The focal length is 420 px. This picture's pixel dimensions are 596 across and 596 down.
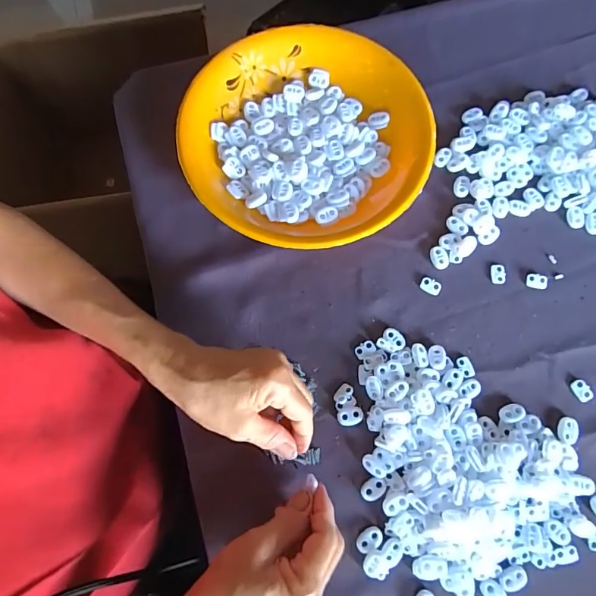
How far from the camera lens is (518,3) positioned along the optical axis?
49.6 cm

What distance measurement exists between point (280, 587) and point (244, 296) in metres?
0.231

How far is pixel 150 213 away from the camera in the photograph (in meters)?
0.430

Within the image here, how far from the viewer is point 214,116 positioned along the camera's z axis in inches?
17.31

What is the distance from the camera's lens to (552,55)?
483mm

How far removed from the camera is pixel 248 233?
1.257 feet

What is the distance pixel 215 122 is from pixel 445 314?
0.981 ft

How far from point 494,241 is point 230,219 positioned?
25.8 centimetres

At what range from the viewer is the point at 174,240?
41.8 centimetres

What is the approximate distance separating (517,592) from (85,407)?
37.0 cm

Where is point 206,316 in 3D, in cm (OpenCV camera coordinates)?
(-8.5, 1.7, 39.6)

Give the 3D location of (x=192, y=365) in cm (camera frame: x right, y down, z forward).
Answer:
(-7.4, 4.7, 29.7)

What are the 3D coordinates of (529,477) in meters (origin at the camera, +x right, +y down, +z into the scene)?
(0.192, 0.149, 0.351)

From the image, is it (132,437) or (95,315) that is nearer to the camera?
(95,315)

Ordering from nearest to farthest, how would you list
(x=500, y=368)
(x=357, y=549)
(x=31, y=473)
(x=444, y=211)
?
(x=31, y=473) < (x=357, y=549) < (x=500, y=368) < (x=444, y=211)

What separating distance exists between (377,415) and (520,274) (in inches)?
7.81

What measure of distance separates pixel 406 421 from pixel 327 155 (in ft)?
0.870

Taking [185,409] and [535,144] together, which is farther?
[535,144]

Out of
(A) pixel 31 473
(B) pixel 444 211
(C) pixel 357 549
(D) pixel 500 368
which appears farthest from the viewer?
(B) pixel 444 211

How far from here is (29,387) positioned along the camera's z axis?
0.904 ft

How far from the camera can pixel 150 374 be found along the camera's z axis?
0.979ft

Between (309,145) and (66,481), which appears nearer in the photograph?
(66,481)

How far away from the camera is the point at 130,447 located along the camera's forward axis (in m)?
0.363
